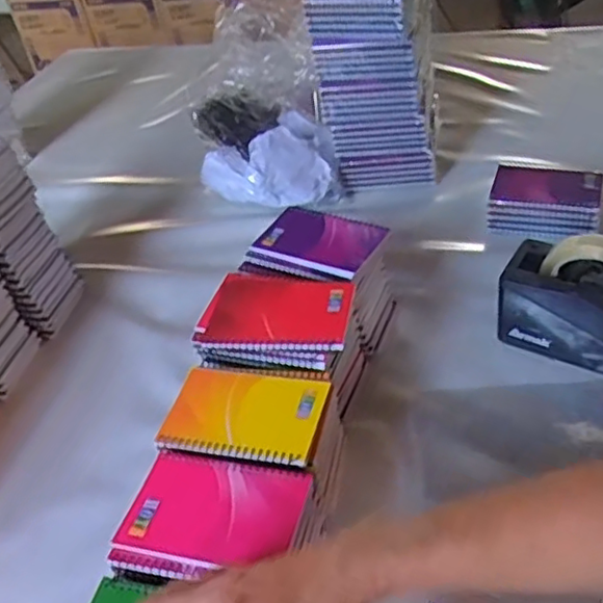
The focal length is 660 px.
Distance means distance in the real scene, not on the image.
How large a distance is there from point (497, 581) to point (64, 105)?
130.6cm

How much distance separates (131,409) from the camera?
0.719 m

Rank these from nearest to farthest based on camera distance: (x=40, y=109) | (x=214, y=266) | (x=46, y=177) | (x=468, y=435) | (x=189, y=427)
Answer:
(x=189, y=427) → (x=468, y=435) → (x=214, y=266) → (x=46, y=177) → (x=40, y=109)

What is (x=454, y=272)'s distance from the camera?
2.612 feet

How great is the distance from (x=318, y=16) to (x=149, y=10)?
59.01 inches

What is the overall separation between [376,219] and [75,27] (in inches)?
64.59

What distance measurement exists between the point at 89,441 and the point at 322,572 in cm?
40.0

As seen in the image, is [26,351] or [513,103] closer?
[26,351]

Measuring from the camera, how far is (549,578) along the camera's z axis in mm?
359

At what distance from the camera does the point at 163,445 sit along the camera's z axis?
551mm

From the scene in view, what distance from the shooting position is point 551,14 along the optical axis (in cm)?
183.1

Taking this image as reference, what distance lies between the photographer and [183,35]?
2156mm

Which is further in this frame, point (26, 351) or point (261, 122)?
point (261, 122)

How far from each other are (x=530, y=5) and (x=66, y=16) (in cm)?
143.1

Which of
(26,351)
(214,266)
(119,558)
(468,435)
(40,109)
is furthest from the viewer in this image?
(40,109)

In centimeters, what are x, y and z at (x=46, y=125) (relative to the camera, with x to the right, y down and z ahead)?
(-53.2, -36.9, 139.6)

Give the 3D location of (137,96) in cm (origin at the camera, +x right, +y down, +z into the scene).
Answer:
(-34.5, -43.4, 140.0)

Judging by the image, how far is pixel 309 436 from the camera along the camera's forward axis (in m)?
0.530

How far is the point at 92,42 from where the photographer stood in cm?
217.4

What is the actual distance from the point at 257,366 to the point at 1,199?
1.158ft

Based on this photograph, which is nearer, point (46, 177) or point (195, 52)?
point (46, 177)

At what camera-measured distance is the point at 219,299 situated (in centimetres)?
64.1

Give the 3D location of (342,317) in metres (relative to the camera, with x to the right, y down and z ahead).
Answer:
(0.037, 0.014, 0.589)
